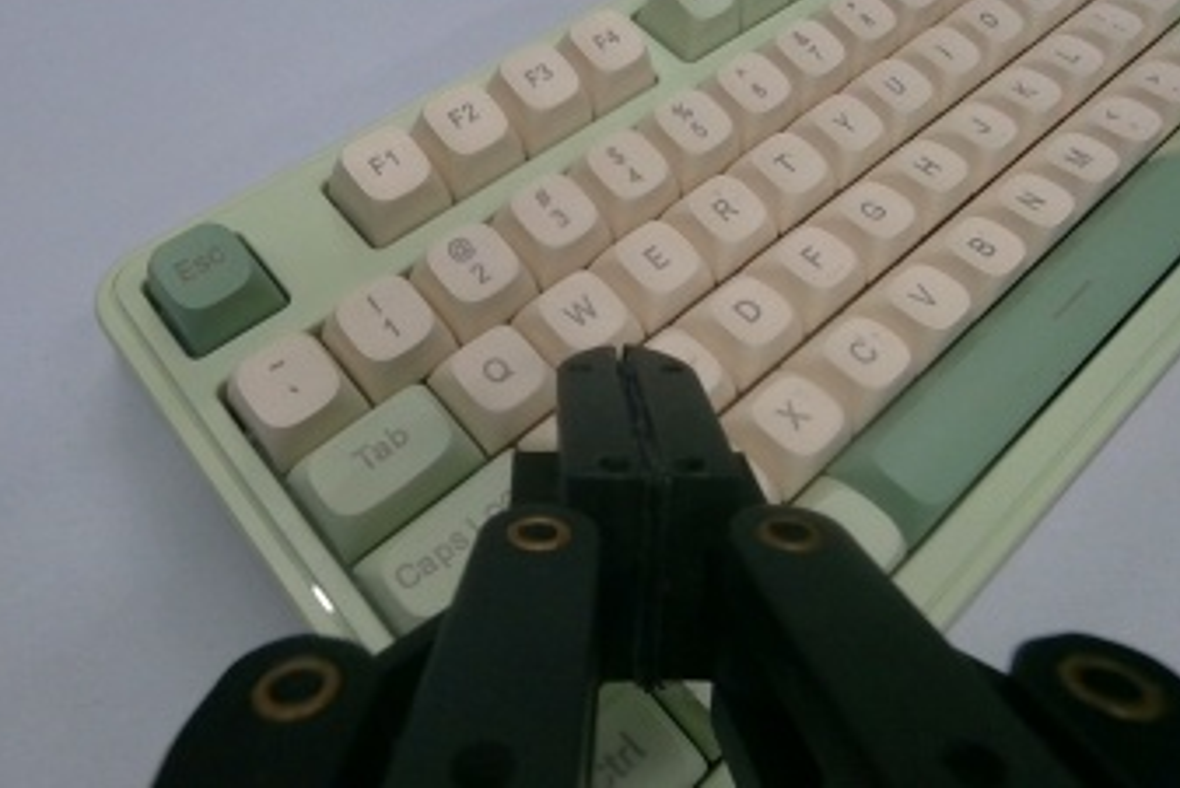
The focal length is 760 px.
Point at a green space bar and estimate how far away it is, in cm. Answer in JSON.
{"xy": [940, 436], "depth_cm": 12.8}
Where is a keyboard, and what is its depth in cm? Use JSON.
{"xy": [880, 176], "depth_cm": 15.8}
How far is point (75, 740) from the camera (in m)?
0.127
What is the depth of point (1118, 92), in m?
0.176
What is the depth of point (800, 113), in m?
0.167
